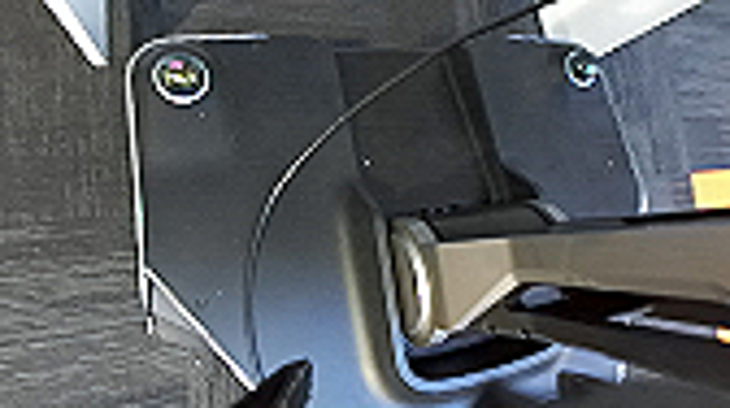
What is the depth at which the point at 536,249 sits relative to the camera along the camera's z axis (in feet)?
0.79

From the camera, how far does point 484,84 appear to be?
534mm

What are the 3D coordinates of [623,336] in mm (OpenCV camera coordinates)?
(144, 67, 213)

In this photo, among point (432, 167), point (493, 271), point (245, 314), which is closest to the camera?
point (493, 271)

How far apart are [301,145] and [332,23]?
45.0 cm

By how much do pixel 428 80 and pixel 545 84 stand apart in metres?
0.17

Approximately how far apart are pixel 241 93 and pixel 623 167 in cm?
54.3

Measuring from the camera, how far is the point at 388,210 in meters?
0.47

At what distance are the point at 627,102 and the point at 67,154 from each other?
1.23 m

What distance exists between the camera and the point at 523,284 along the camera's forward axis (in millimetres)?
269

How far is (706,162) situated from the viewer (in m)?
1.06

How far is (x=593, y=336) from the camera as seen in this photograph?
0.748 ft

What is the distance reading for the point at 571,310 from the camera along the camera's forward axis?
0.27 metres

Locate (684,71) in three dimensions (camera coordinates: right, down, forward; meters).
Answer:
(0.891, -0.394, 1.064)

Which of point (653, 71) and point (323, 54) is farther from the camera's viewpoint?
point (653, 71)

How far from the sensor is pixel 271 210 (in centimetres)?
40.7

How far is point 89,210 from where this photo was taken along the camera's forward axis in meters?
0.63

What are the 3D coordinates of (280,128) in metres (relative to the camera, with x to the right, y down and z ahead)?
(-0.088, -0.096, 0.432)

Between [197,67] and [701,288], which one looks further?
[197,67]

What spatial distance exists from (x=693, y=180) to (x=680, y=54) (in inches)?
13.76

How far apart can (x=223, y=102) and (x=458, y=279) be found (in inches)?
11.98

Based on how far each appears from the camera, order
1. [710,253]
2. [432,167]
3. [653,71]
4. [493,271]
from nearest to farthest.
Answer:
[710,253] < [493,271] < [432,167] < [653,71]

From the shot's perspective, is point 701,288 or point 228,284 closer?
point 701,288
